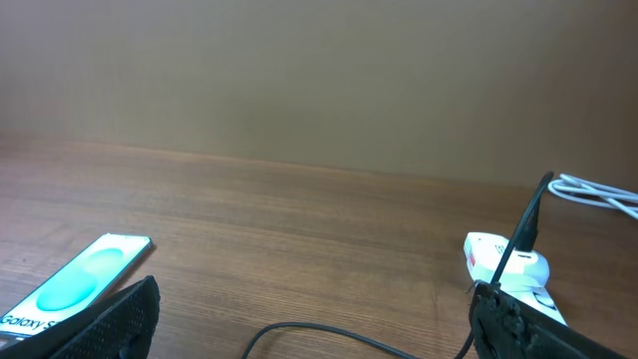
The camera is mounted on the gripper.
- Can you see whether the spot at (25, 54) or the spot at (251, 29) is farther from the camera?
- the spot at (25, 54)
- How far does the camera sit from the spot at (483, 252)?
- around 12.9 inches
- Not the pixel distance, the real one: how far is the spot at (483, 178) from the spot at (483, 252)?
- around 12.6 inches
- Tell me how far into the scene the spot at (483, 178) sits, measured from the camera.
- around 23.7 inches
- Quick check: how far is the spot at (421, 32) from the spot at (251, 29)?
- around 11.2 inches
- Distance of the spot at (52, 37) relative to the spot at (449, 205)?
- around 31.9 inches
